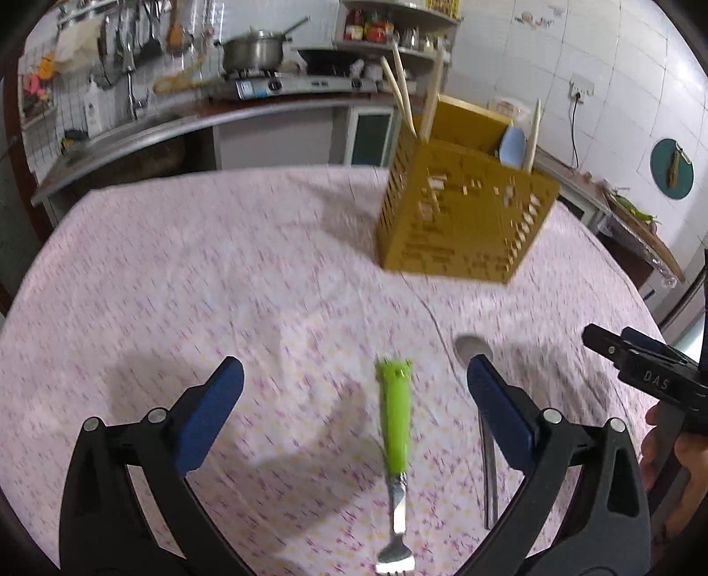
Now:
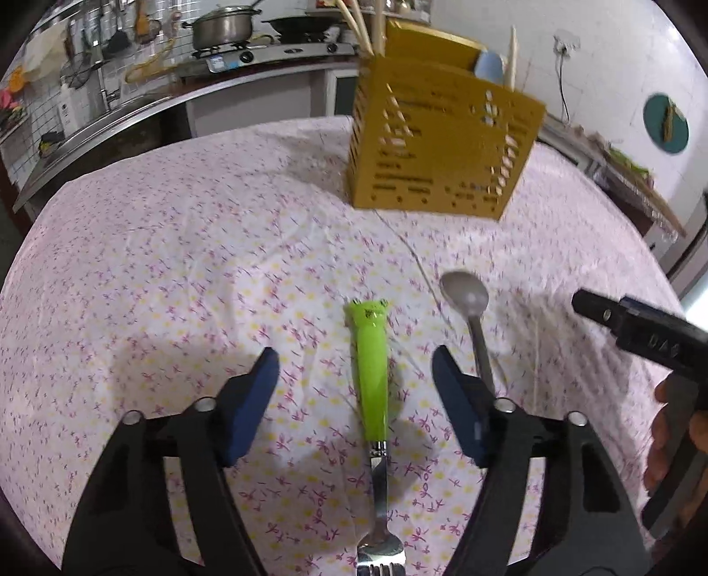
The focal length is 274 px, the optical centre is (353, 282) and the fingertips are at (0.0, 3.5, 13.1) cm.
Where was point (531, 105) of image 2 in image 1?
[546, 185]
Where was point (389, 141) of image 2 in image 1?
[420, 215]
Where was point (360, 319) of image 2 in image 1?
[389, 374]
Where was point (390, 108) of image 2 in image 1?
[426, 188]
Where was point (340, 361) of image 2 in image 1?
[371, 409]
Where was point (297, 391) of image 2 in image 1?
[335, 432]
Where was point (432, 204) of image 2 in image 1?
[451, 271]
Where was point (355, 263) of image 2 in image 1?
[385, 325]
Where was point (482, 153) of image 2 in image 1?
[499, 229]
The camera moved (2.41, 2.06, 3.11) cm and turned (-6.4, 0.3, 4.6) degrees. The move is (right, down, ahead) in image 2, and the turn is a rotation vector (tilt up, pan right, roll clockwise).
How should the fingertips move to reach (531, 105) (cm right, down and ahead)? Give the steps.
Match in image 1: (546, 185)
Lens distortion: too large to triangulate
Estimated depth ≈ 15.0 cm
Right of the camera ≈ 14.3 cm
Down from the camera ≈ -14.2 cm
Offset = (right, down, depth) − fingertips = (14.3, -14.2, 15.0) − (0.0, 3.5, 13.1) = (14.3, -17.7, 1.9) cm
Is that point where the fingertips would close? no
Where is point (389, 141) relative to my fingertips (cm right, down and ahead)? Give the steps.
Match in image 1: (420, 215)
Lens distortion: too large to triangulate
Estimated depth ≈ 18.2 cm
Right of the camera ≈ 2.6 cm
Down from the camera ≈ -10.4 cm
Offset = (right, down, depth) − fingertips = (2.6, -10.4, 18.2) − (0.0, 3.5, 13.1) = (2.6, -13.9, 5.1) cm
Is that point where the fingertips would close? no
